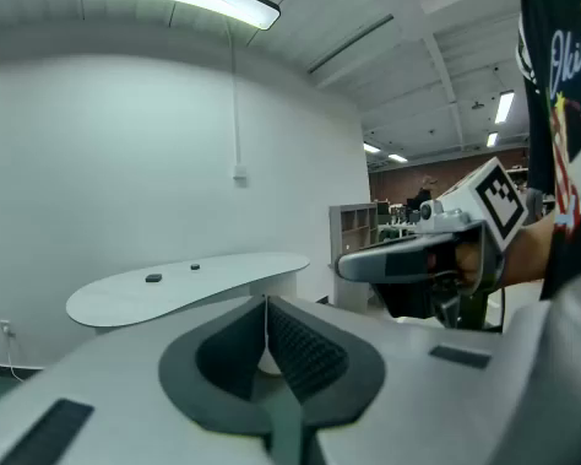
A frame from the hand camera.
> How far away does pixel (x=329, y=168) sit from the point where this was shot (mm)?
2015mm
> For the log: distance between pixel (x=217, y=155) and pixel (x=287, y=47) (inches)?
57.9in
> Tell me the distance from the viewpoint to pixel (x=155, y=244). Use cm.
99.9cm
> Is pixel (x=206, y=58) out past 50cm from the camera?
Yes
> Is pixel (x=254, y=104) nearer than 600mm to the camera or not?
No
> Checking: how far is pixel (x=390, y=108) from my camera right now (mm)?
2760mm
